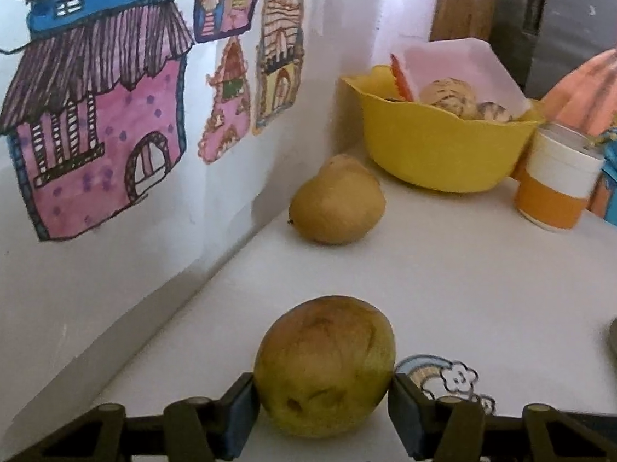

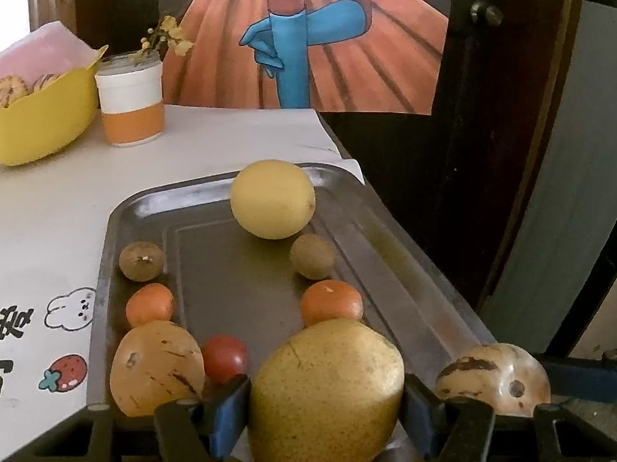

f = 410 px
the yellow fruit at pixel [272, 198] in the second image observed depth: 257mm
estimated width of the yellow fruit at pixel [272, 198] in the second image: 58mm
